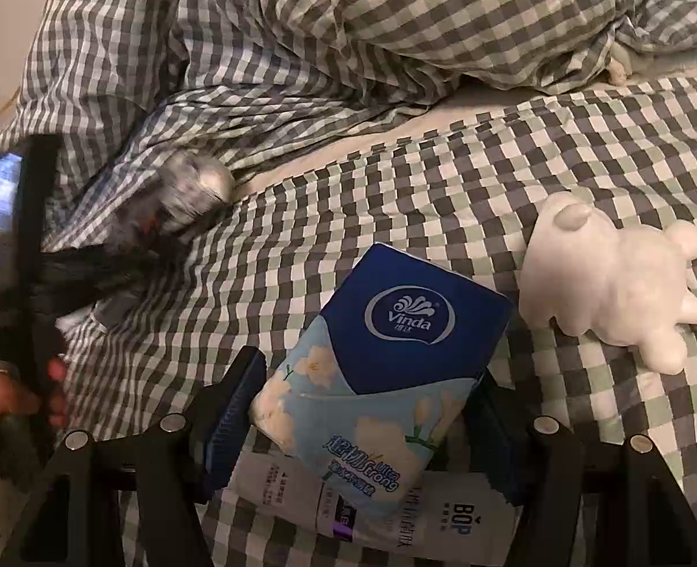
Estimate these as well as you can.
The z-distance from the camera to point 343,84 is 27.4 centimeters.
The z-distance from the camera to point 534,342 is 11.8 centimeters.
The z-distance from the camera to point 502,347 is 12.4 centimeters.
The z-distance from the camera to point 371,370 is 9.1 centimeters.
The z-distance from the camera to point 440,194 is 18.0 centimeters.
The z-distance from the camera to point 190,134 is 28.9 centimeters.
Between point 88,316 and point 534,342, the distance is 40.1 centimeters.
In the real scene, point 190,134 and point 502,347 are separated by 31.1 centimeters, point to point.
